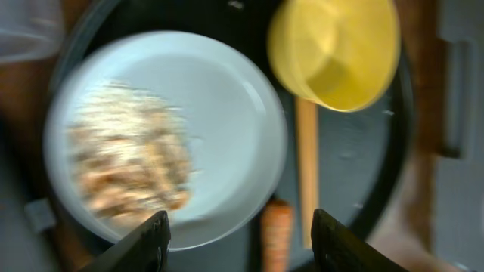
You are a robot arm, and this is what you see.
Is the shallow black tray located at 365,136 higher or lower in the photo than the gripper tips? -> Higher
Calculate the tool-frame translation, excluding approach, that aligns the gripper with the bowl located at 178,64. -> 0.054 m left / 0.035 m up
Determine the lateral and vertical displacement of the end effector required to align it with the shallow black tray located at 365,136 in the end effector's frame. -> 0.144 m right / 0.054 m down
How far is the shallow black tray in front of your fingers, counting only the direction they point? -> 0.187 m
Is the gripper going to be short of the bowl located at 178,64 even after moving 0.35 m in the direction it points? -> No
